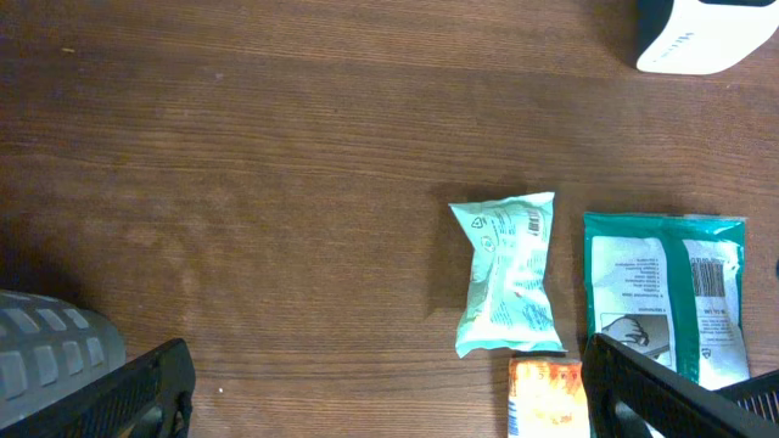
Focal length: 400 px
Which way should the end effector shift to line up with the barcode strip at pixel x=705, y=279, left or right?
right

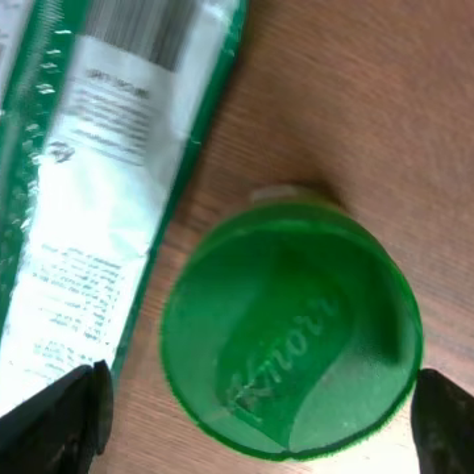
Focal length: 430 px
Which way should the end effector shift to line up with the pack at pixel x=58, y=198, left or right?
left

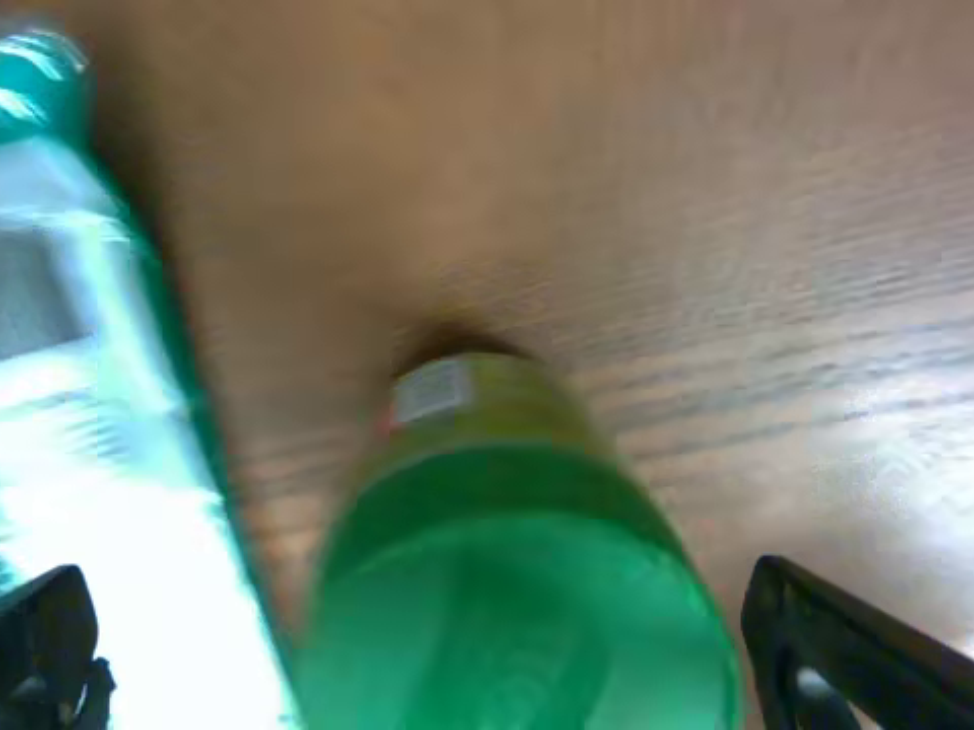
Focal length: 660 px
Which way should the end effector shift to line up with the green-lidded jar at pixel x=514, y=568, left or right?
right

